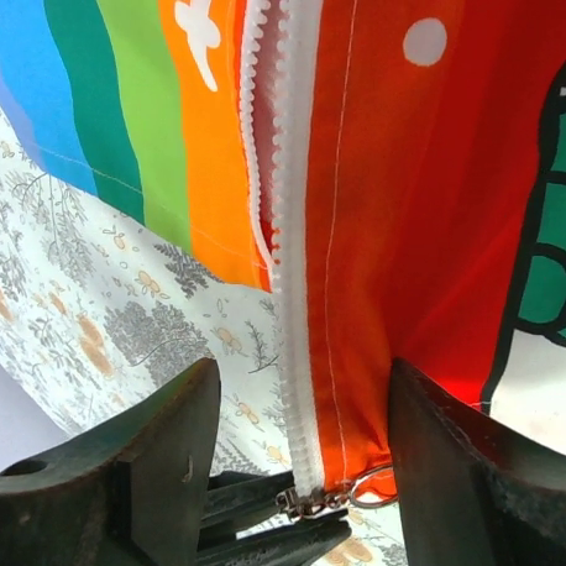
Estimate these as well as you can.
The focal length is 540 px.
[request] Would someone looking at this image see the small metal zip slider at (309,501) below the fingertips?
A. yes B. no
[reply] A
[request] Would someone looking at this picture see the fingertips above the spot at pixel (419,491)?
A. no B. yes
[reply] B
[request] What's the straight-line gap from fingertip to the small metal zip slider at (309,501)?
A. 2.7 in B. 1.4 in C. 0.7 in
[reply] B
